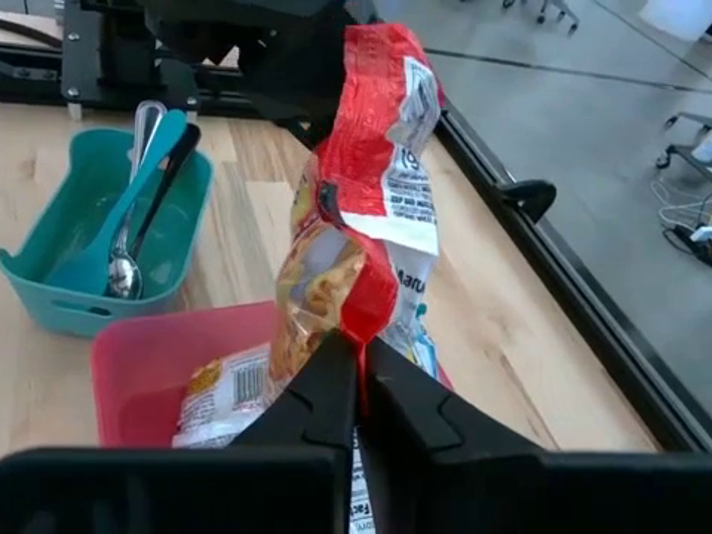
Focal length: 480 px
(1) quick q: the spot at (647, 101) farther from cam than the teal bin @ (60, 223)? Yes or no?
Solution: yes
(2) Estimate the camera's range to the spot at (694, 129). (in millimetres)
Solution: 3789 mm
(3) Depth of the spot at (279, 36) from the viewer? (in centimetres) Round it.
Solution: 17 cm
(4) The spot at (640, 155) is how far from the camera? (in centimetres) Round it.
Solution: 330 cm
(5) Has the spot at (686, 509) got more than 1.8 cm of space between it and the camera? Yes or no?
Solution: yes
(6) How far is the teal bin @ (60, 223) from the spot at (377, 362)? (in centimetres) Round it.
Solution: 32 cm
